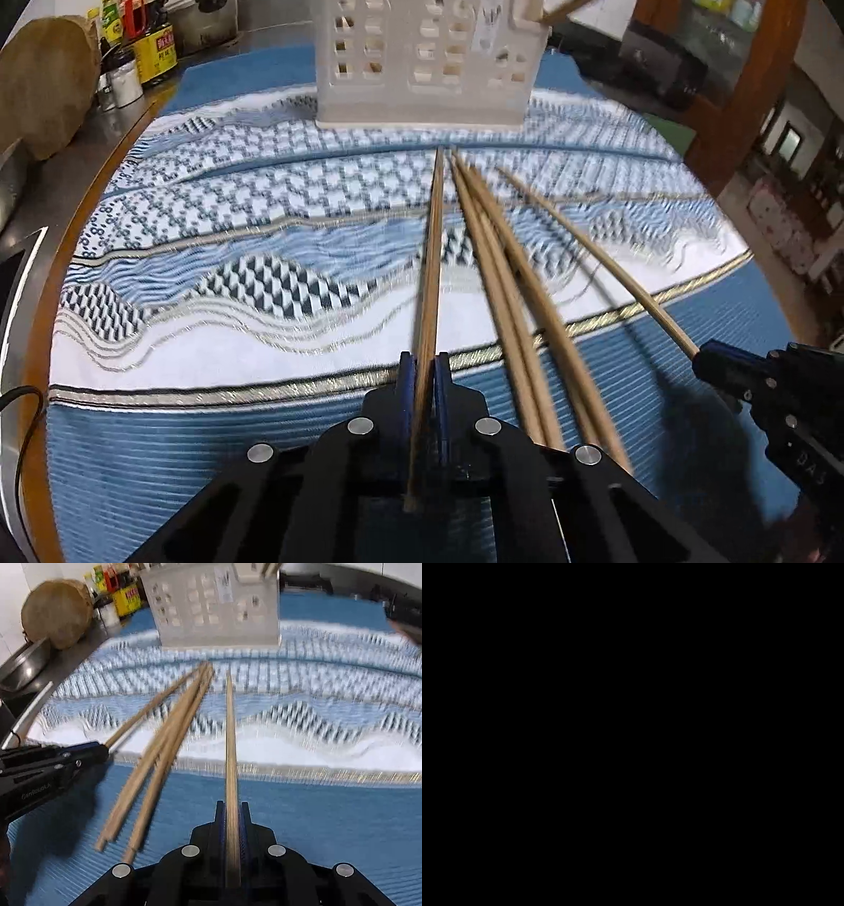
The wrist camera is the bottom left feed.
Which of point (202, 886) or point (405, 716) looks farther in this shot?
point (405, 716)

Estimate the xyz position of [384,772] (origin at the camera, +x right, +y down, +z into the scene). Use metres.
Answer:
(0.146, 0.030, 0.144)

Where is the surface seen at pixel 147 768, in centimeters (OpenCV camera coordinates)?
(-5.6, 2.9, 19.1)

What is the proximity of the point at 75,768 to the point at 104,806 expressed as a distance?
4.8cm

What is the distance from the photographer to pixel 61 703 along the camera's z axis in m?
0.327

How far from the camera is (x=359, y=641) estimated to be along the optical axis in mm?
287

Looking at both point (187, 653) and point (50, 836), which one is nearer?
point (50, 836)

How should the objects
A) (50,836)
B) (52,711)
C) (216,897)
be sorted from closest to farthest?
(216,897) → (50,836) → (52,711)

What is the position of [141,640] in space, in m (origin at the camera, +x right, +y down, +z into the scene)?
(-0.147, -0.196, 0.419)

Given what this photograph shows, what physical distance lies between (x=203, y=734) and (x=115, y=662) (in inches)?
10.66

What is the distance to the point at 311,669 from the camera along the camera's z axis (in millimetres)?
249

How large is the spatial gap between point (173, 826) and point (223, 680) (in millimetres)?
178

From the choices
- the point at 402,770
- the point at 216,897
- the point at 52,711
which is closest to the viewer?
the point at 216,897

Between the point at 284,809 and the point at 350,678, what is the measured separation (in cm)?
18.8

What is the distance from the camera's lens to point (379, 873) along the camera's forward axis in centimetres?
9.6

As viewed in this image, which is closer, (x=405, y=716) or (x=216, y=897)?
(x=216, y=897)

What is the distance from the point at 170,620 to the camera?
30.3cm

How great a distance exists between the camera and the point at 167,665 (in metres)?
0.318

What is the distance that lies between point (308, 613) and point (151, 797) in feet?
1.471

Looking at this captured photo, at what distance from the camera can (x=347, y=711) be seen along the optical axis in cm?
19.6

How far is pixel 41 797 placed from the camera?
0.111 metres

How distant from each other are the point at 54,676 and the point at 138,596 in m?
0.446

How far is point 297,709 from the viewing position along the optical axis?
0.209m
